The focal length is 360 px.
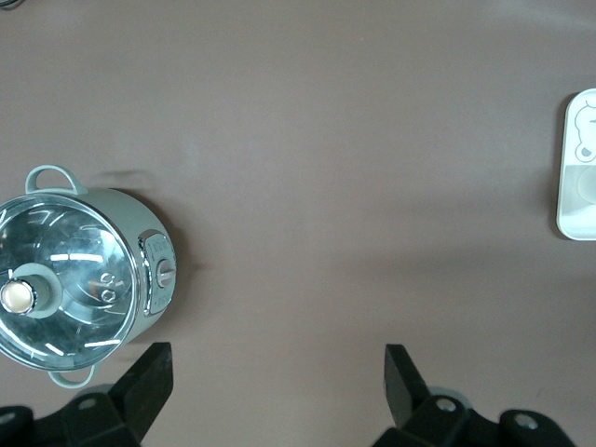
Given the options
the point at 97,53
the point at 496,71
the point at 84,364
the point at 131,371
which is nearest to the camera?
the point at 131,371

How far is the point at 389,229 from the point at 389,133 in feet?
0.485

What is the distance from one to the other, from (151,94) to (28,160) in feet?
0.782

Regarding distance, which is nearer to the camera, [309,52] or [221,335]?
[309,52]

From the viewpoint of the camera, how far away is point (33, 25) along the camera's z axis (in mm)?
567

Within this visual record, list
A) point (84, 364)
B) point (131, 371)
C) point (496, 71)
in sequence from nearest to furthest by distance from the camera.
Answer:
point (131, 371) < point (84, 364) < point (496, 71)

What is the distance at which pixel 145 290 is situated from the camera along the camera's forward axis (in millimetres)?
481

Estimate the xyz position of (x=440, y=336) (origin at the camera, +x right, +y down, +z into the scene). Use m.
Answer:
(0.225, 0.177, 0.582)

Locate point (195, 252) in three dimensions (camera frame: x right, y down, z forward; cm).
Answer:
(-17.4, 4.2, 59.3)

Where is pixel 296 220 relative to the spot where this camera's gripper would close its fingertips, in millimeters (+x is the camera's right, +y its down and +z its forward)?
(3, -74, 411)

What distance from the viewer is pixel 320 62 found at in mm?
545

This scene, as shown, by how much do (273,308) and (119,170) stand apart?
0.337 m

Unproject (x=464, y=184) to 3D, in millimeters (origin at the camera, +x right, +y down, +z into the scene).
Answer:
(251, -66, 552)

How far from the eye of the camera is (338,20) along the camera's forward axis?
0.537 m

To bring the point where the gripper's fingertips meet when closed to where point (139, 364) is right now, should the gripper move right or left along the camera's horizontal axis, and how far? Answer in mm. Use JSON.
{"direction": "left", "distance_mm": 50}

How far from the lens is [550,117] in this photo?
1.750 ft

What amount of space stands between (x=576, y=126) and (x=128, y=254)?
0.657 metres

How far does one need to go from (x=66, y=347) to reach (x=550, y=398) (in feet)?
2.471

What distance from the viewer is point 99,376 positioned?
2.083 feet

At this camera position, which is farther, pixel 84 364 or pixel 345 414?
pixel 345 414

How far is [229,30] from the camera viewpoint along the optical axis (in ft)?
1.799

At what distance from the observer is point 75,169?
589 millimetres

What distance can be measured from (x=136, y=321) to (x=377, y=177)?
0.406m

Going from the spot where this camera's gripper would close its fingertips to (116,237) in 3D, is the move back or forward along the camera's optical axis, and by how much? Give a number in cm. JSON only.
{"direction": "forward", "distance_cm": 29.3}

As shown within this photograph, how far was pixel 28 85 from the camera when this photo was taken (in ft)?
1.896

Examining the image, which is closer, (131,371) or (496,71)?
(131,371)

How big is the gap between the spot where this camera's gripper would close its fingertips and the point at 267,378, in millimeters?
489
